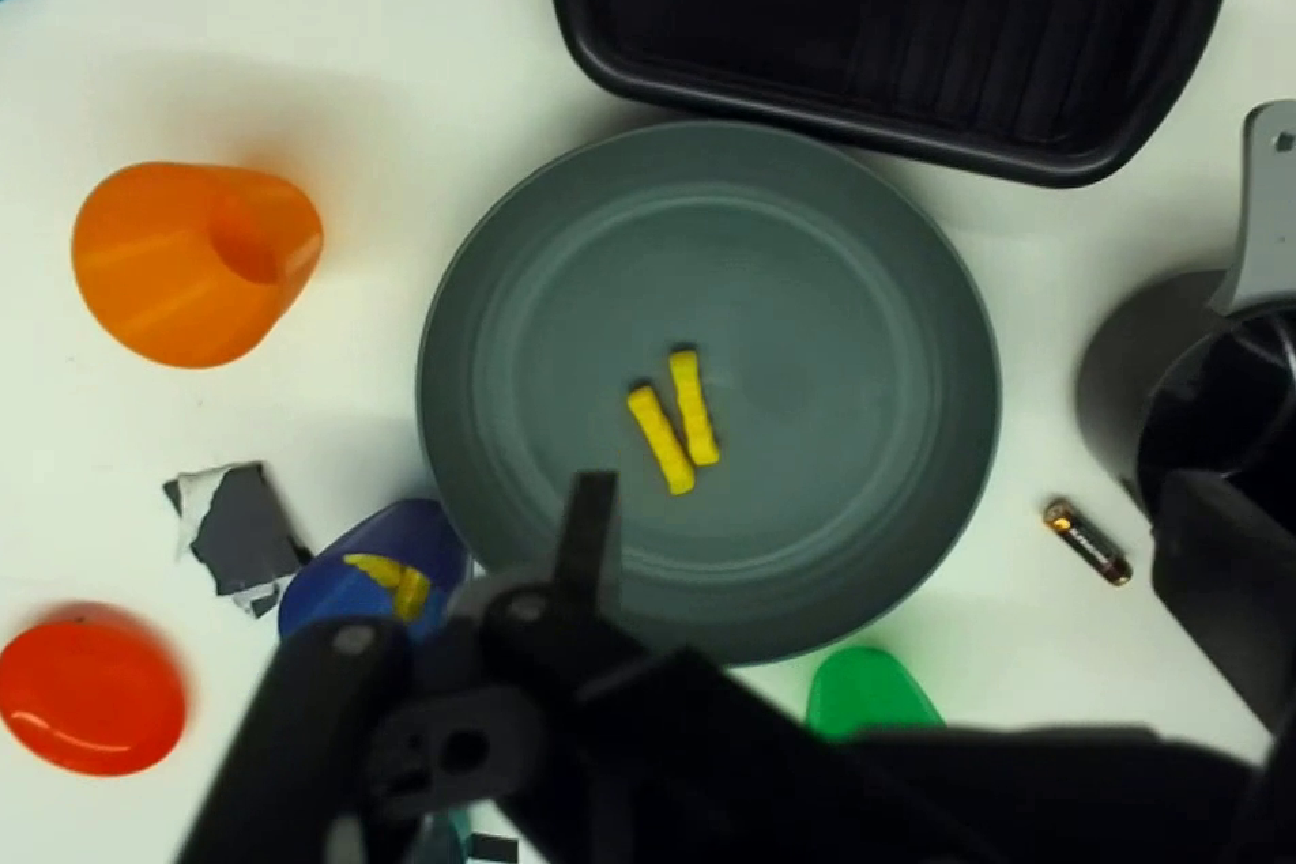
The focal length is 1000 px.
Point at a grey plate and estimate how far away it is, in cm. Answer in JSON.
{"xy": [795, 294], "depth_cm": 43.5}
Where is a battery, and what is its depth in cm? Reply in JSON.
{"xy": [1088, 542], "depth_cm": 46.3}
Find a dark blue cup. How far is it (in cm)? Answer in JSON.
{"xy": [339, 572], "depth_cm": 40.8}
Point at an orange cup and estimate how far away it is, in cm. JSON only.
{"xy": [189, 259], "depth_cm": 42.7}
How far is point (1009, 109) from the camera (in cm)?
41.0
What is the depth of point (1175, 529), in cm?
15.4
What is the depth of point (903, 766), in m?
0.09
